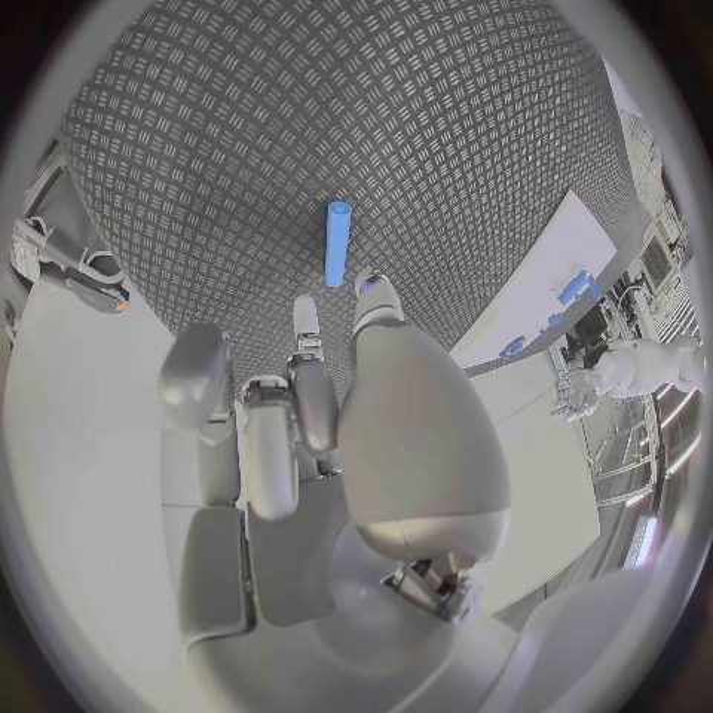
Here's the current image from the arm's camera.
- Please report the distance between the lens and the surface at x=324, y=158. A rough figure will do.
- 9 centimeters
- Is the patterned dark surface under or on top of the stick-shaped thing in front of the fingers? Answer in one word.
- Under
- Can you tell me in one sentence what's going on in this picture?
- A wide-angle view from a robot's wrist shows its grey fingers near a blue rod on a dark, textured metal-look surface, with another robot hand off to the right.
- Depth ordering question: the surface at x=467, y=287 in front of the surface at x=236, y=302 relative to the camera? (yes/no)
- no
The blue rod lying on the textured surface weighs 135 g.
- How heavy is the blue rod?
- The blue rod weighs 135 g.
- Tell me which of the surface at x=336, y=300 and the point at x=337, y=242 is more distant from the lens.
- the surface at x=336, y=300
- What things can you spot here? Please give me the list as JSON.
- ["robot fingers", "blue rod", "dark textured surface", "white panel with blue pieces", "second robot hand"]
